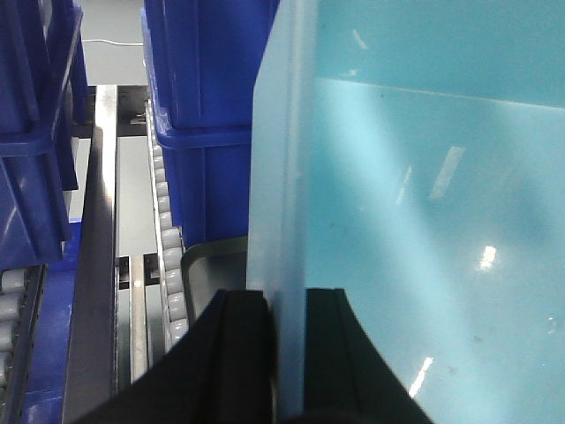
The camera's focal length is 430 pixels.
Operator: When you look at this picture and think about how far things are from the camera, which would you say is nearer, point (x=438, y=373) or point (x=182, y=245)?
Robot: Point (x=438, y=373)
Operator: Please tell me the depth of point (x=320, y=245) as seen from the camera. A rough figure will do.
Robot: 0.22 m
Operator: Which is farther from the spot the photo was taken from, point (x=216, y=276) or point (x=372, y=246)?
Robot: Point (x=216, y=276)
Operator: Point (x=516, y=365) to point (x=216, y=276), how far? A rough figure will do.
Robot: 0.36 m
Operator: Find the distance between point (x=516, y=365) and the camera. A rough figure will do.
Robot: 0.22 m
